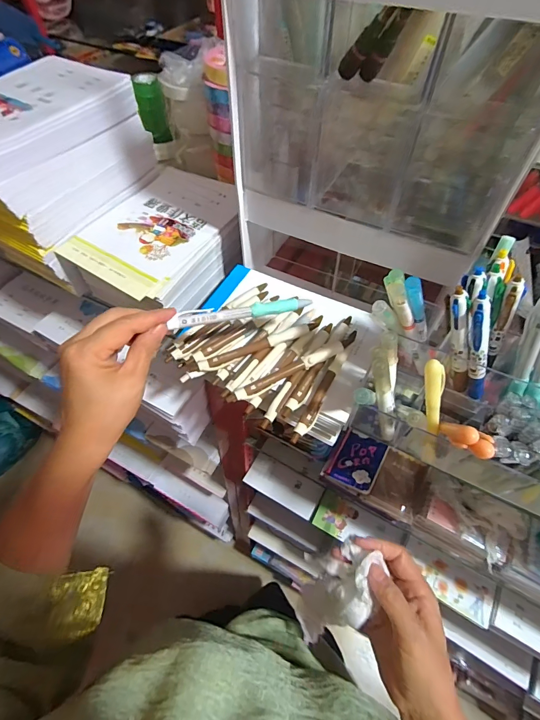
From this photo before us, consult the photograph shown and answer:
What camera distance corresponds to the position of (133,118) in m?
0.457

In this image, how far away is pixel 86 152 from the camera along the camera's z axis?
0.429m

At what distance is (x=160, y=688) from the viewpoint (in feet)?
0.832

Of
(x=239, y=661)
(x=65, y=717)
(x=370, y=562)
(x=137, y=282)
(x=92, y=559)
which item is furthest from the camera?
(x=92, y=559)

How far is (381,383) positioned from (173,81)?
548 millimetres

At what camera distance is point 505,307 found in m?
0.272

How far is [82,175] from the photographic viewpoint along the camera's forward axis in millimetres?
436

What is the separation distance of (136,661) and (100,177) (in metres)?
0.502

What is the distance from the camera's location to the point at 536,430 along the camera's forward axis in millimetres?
278

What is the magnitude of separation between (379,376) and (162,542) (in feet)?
4.125

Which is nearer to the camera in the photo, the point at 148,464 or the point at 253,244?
the point at 253,244

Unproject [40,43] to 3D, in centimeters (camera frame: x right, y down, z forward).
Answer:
(-94.7, -130.6, 149.7)

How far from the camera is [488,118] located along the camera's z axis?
1.042 ft

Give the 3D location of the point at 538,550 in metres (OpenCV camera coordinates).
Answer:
(0.324, 0.230, 0.438)

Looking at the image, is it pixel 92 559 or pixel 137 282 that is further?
pixel 92 559

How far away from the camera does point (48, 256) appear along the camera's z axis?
43.9 centimetres

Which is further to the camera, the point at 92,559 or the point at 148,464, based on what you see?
the point at 92,559

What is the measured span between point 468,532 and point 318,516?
27.1 centimetres

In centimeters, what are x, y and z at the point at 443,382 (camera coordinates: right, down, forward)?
(15.5, 2.0, 32.4)

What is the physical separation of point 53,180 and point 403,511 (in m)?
0.587

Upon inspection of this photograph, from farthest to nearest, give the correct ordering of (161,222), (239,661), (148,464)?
(148,464)
(161,222)
(239,661)

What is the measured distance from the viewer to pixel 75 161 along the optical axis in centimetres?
42.4

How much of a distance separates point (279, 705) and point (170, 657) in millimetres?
89
